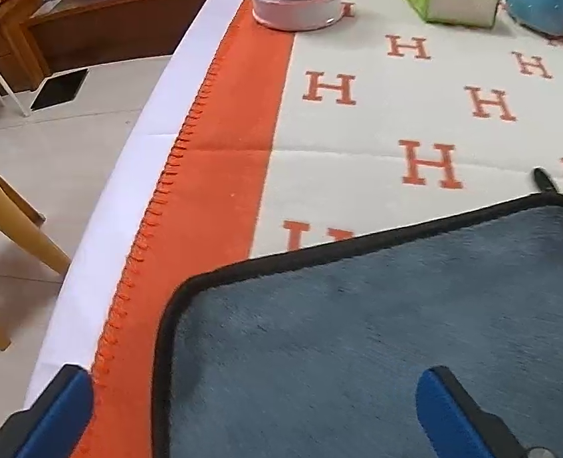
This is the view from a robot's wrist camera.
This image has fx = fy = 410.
Find the distance between the point at 141,327 and the camera.
Roughly 23cm.
Tell me the distance from the camera to the point at 333,68.
I'd say 37cm.
Estimate the distance between the camera and the grey plush towel at 387,372.
Estimated at 19cm.
In terms of distance to the camera, which is greater: the point at 199,339 or the point at 11,297?
Farther: the point at 11,297
Check whether the distance from the camera to the point at 120,343 is below 10cm.
no
